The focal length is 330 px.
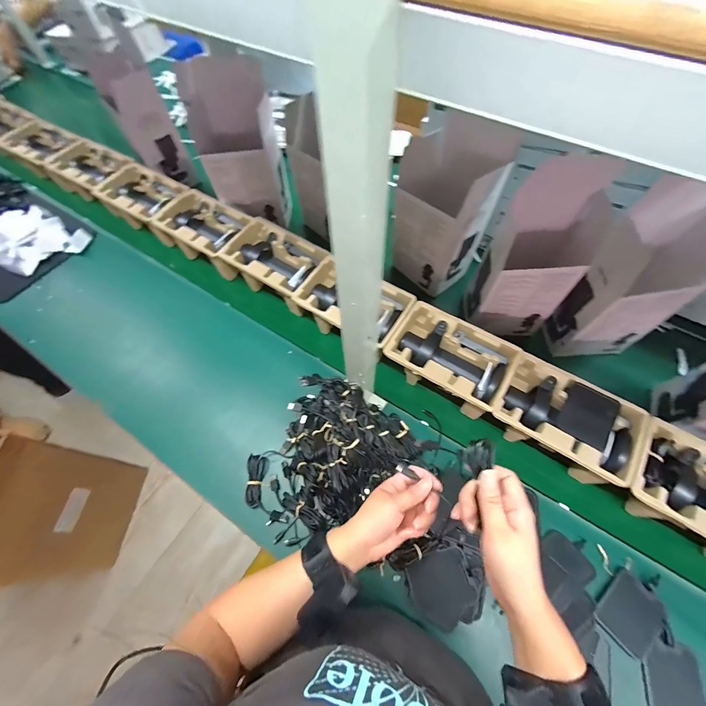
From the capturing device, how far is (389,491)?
1.319ft

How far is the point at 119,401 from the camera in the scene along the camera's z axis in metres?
0.694

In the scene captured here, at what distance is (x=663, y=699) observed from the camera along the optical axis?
46.7 cm

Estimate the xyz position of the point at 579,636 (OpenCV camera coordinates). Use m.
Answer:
(0.337, 0.422, 0.492)

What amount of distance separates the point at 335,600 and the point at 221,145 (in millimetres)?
950

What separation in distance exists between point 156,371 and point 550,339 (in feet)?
2.833

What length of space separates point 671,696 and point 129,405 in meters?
1.017

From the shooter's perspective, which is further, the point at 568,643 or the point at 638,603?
the point at 638,603

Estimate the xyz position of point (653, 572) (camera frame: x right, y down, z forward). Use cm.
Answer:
(47.9, 35.0, 52.8)

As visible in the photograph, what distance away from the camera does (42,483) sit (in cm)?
92.0

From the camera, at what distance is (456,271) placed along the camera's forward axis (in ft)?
2.586

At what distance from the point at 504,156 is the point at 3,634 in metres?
2.103

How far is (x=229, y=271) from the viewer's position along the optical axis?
83.1 centimetres

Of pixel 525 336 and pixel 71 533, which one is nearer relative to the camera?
pixel 525 336

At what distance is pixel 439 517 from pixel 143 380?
65.5 centimetres

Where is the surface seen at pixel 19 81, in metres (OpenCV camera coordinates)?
(-1.398, -1.140, 1.388)

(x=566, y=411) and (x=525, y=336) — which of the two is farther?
(x=525, y=336)

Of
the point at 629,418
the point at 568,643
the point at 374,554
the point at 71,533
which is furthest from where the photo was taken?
the point at 71,533

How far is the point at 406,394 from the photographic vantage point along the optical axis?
739mm

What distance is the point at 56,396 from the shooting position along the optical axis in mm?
1479

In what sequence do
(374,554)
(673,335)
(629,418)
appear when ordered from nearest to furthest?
(374,554) → (629,418) → (673,335)

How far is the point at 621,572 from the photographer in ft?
1.750

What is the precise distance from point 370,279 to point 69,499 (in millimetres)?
1190
